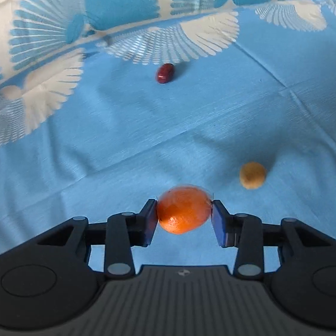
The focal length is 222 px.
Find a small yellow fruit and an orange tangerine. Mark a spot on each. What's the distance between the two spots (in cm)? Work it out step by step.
Small yellow fruit: at (252, 175), depth ≈ 20.1 cm
Orange tangerine: at (183, 209), depth ≈ 13.6 cm
Gap across the image ≈ 6.5 cm
Depth gap = 20.1 - 13.6 = 6.5 cm
Total distance = sqrt(gap across the image^2 + depth gap^2) = sqrt(6.5^2 + 6.5^2) = 9.2 cm
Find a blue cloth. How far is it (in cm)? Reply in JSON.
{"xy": [221, 107], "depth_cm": 26.2}
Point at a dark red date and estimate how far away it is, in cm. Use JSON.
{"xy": [165, 72], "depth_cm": 27.8}
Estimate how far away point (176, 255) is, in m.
0.180
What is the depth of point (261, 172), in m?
0.201
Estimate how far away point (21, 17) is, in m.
0.229
